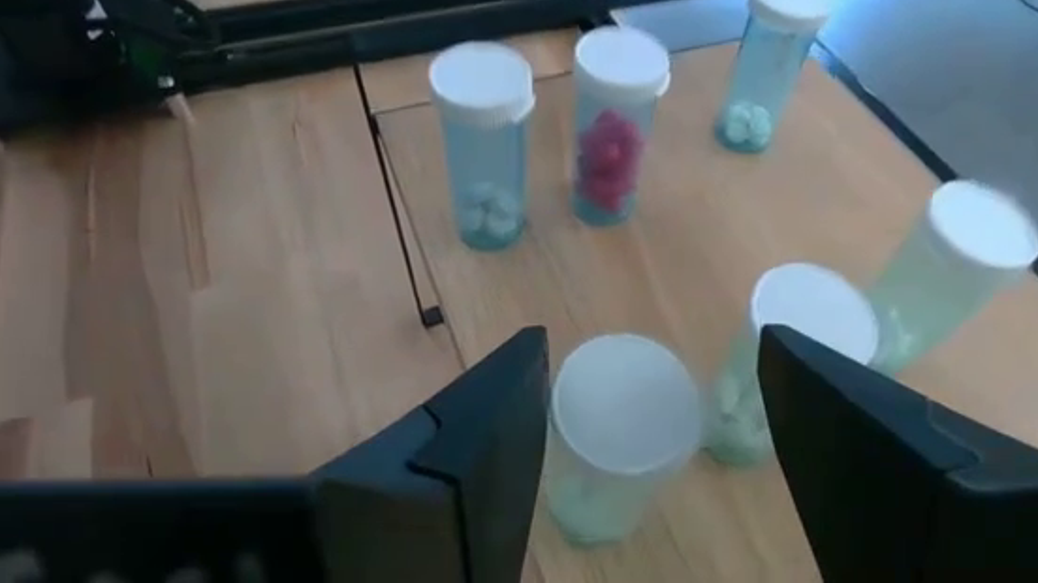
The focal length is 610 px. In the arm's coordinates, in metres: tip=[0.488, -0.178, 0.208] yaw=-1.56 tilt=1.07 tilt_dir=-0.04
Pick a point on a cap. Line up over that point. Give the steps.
Cap: at (478, 74)
Where the gripper would land: (659, 369)
Error right in the image ~ -0.044 m
Error up in the image ~ 0.078 m
Image right, in the arm's axes = (cos(yaw), sin(yaw)) = (cos(-1.56), sin(-1.56)) = (0.011, -1.000)
Image up, in the arm's axes = (-sin(yaw), cos(yaw)) = (1.000, 0.011)
Move = error right * image right + error up * image up = -0.044 * (0.011, -1.000) + 0.078 * (1.000, 0.011) = (0.078, 0.045) m
Target = tip + move = (0.488, -0.178) + (0.078, 0.045) = (0.566, -0.133) m
Distance to move = sqrt(0.078**2 + 0.045**2) = 0.090 m
Lined up already (within 0.02 m)? 0.090 >= 0.02, so no
